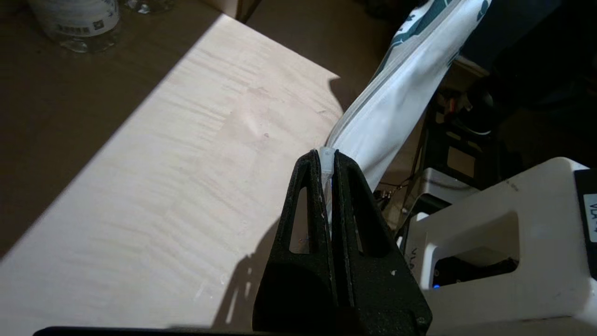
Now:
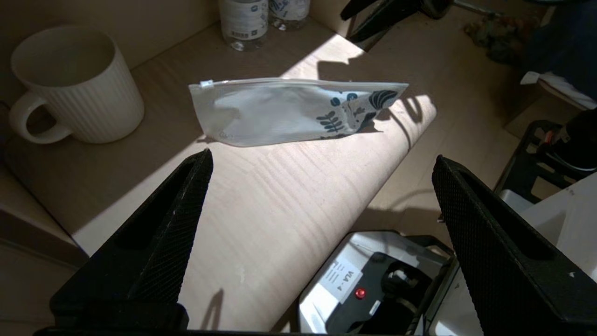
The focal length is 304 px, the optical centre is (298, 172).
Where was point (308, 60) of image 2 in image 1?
[192, 57]
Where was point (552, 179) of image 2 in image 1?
[460, 146]
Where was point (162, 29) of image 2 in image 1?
out of view
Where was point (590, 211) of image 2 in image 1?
[549, 218]
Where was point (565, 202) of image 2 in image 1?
[512, 200]
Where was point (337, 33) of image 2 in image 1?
[224, 13]
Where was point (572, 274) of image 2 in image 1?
on the gripper
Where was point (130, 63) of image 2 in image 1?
out of view
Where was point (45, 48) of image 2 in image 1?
out of view
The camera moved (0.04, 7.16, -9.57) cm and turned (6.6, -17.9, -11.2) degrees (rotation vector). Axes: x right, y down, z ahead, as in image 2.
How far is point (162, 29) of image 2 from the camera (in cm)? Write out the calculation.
Match in image 1: out of view, so can't triangulate
Estimated depth ≈ 40.8 cm
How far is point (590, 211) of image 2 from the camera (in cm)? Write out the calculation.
Match in image 1: (549, 218)
Lens distortion: small
With the camera's turn undone = (549, 218) rotated by (-6.6, 17.9, 11.2) degrees = (765, 368)
Shift in x = 765 - 590 = 175 px
Pixels from centre = 765 - 298 = 467 px
Depth = (focal length * move right - pixels from centre * move ahead) / shift = (304 * 0.04 - 467 * (-9.57)) / 175 = (12.16 - (-4469.19)) / 175 = 4481.35 / 175 = 25.6 cm
